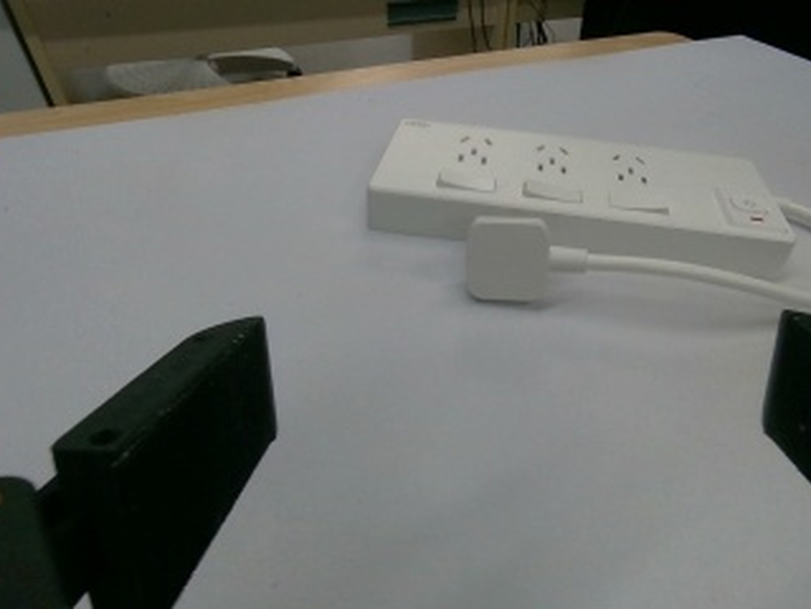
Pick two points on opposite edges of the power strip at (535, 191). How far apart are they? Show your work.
True span ≈ 21.0 cm
Endpoints: (376, 172), (786, 221)
Span in pixels = √((786 - 376)² + (221 - 172)²) = 413 px
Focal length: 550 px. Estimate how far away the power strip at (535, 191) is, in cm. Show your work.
Depth = focal length · true span / span in pixels = 550 · 21.0 / 413 = 28.0 cm
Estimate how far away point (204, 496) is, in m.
0.07
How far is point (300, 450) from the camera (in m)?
0.19
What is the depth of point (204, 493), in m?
0.07
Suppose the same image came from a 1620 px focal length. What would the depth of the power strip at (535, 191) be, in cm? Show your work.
Depth = focal length · true span / span in pixels = 1620 · 21.0 / 413 = 82.4 cm
